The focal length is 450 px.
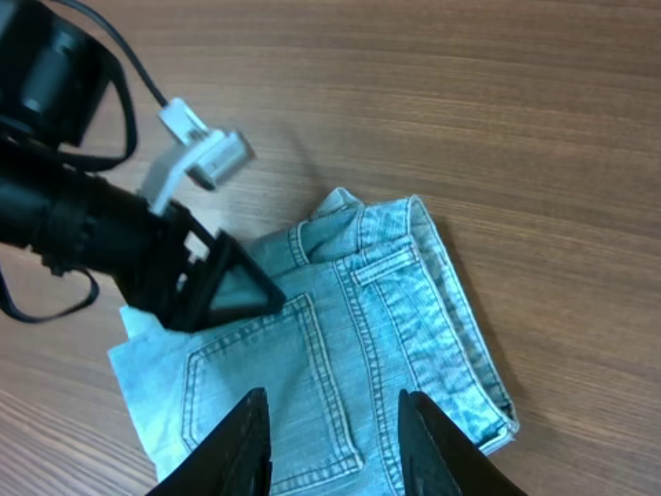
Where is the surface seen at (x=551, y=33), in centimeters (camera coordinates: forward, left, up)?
(37.8, -19.2, 18.6)

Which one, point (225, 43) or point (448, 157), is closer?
point (448, 157)

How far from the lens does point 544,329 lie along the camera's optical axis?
1.054 ft

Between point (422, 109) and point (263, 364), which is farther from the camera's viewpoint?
point (422, 109)

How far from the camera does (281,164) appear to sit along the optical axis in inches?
16.52

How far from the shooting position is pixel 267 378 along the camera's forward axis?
0.336m

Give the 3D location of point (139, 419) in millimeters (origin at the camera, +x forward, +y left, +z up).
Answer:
(363, 153, -138)

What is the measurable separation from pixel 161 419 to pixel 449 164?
1.021 feet

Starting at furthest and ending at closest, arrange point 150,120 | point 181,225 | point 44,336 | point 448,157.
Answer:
point 150,120, point 44,336, point 448,157, point 181,225

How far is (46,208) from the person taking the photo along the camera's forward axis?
245 mm

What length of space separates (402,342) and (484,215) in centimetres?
12.3

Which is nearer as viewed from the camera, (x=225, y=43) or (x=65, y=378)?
(x=65, y=378)

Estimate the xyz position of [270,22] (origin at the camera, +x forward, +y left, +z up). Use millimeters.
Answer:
(468, 63, 236)

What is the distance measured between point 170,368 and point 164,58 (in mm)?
340

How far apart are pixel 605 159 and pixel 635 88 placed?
6.5cm

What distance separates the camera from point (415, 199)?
33.7cm

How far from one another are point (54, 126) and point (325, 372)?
228 mm

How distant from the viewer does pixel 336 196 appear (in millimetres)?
371

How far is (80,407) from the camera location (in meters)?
0.413

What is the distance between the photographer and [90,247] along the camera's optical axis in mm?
261

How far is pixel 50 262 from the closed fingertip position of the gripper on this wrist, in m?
0.233

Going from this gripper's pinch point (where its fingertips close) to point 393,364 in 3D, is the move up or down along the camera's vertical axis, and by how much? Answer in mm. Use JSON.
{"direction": "down", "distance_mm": 48}

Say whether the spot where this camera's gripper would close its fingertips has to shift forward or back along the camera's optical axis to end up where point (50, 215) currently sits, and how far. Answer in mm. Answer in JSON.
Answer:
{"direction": "forward", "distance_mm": 151}

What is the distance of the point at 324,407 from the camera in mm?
318

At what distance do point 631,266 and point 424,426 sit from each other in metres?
0.315

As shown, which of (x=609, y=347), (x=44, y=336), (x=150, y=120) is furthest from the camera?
(x=150, y=120)

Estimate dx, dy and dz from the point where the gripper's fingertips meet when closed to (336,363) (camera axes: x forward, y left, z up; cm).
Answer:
(22.9, -0.2, -4.9)
